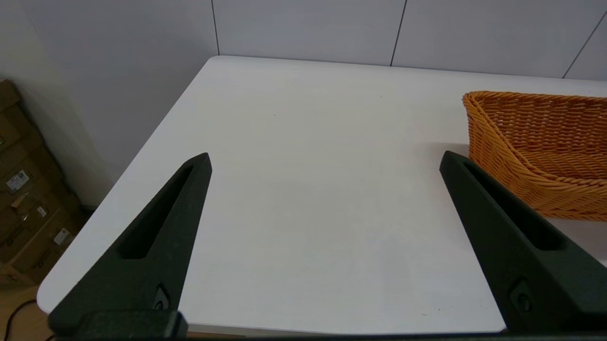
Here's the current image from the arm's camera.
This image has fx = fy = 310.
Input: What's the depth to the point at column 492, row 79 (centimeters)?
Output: 69.1
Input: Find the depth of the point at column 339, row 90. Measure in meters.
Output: 0.603
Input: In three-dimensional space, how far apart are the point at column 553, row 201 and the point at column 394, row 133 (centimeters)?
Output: 23.0
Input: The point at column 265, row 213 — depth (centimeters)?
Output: 35.4
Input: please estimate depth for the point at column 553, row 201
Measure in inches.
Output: 13.1
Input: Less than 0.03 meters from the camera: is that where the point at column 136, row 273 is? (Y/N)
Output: N
